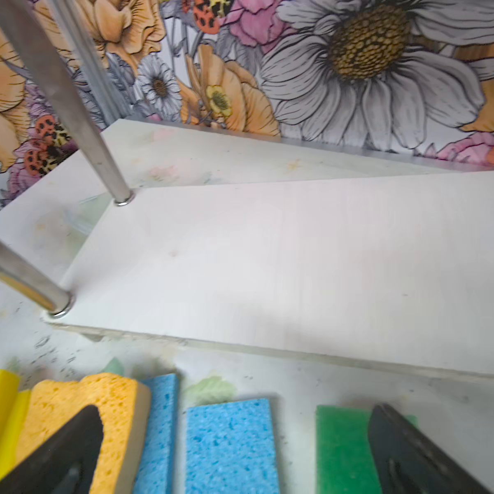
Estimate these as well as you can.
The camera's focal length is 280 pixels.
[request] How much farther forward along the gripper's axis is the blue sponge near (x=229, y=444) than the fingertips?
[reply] Something like 8.0 centimetres.
